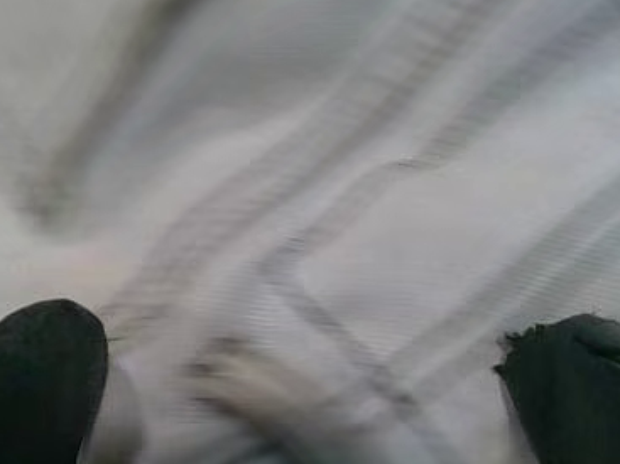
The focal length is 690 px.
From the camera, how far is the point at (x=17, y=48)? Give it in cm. 11.2
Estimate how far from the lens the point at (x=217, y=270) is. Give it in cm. 10.5
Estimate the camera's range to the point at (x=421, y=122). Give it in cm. 11.2
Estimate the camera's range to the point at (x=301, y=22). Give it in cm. 11.1
